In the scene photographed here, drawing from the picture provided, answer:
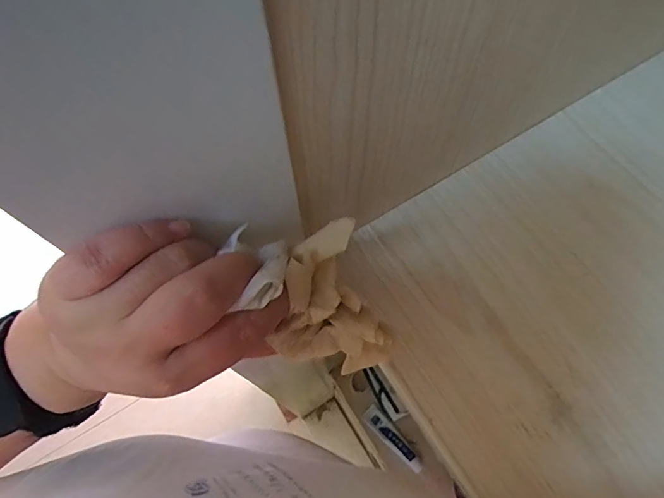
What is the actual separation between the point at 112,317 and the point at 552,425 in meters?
0.25

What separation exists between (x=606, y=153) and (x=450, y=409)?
0.24m

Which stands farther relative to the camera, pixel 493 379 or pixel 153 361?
pixel 493 379

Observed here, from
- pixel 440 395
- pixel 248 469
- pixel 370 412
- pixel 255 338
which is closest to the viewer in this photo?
pixel 255 338

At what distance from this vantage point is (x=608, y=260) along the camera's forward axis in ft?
1.03

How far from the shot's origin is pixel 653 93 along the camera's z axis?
37.1 centimetres

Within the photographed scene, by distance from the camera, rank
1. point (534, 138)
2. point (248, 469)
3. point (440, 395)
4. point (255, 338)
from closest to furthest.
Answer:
1. point (255, 338)
2. point (248, 469)
3. point (440, 395)
4. point (534, 138)

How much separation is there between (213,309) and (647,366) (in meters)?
0.28

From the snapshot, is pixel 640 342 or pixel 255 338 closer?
pixel 255 338

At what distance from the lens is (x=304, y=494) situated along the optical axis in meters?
0.23

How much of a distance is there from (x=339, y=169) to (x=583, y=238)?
0.20 metres

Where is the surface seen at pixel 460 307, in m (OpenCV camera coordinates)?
(0.088, 0.040, 0.300)

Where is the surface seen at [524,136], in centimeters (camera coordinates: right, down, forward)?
(15.6, -9.1, 35.5)

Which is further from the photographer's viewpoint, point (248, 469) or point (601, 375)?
point (601, 375)

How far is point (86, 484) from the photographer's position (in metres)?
0.22

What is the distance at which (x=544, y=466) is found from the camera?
0.26 metres

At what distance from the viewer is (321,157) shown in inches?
8.65

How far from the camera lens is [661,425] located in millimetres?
267

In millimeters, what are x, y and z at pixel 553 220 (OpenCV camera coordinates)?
(165, -22, 327)

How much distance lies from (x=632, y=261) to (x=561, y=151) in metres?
0.10

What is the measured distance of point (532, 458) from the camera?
0.26 meters

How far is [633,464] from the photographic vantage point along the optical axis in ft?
0.84

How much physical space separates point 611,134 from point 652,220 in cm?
7.9
